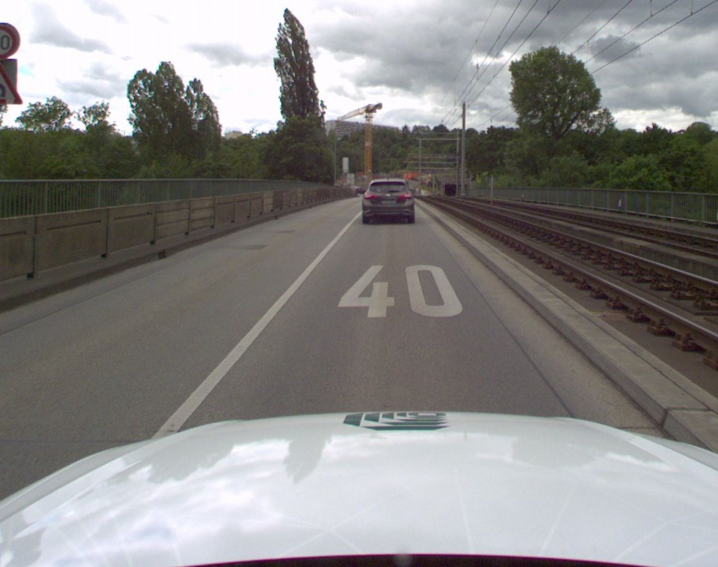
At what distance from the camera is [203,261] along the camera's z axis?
37.8 feet

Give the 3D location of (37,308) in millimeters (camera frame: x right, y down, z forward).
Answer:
(-3673, 241, 7506)

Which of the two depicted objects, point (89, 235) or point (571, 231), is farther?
point (571, 231)

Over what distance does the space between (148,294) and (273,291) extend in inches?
64.0

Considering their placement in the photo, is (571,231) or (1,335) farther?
(571,231)

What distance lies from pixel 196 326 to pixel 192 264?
4.82 metres

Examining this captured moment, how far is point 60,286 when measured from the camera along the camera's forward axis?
8553mm

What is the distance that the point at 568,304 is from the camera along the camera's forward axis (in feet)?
21.9

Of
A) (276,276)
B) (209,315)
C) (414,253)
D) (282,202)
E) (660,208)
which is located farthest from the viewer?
(282,202)

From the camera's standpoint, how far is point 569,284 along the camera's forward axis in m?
8.97

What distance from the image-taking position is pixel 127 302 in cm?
785

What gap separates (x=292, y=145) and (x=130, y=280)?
69835 millimetres

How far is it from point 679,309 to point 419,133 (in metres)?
72.2

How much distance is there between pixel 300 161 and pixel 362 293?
234ft

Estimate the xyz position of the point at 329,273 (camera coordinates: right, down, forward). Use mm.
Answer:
(-435, -176, 9882)

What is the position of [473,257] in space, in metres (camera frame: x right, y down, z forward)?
(2.14, -0.49, 11.59)

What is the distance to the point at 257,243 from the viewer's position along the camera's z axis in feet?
48.6

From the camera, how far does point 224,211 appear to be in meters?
17.8

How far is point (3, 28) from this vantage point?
10.3m

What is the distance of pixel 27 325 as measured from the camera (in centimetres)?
674

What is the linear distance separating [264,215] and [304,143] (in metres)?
55.1

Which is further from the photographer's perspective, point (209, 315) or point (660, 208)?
point (660, 208)

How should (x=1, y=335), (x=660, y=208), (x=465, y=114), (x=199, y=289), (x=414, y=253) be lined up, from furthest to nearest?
(x=465, y=114), (x=660, y=208), (x=414, y=253), (x=199, y=289), (x=1, y=335)
